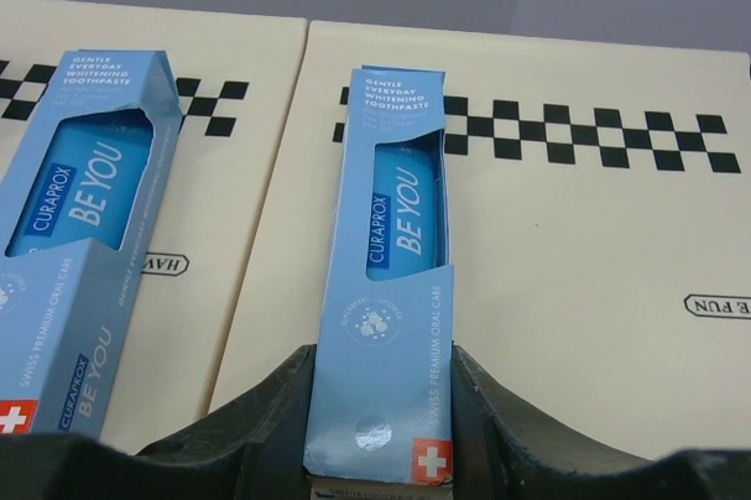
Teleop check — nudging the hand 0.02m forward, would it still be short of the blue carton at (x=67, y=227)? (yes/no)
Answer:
Yes
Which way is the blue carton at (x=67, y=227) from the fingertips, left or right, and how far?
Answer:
Left by 0.104m
